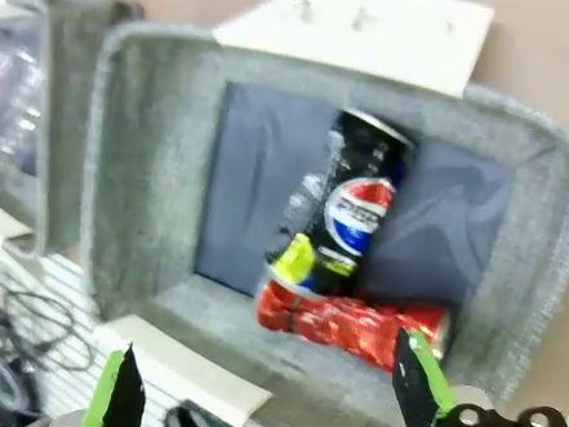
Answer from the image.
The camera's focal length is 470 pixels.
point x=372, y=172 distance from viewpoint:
276 millimetres
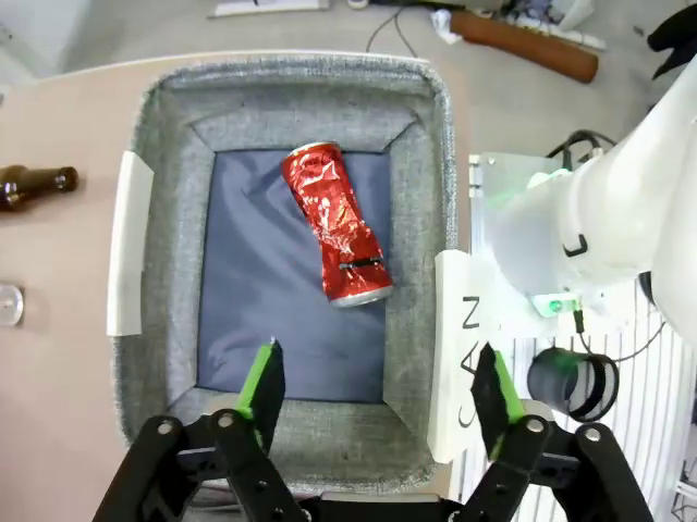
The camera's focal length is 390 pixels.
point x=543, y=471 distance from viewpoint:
88 millimetres
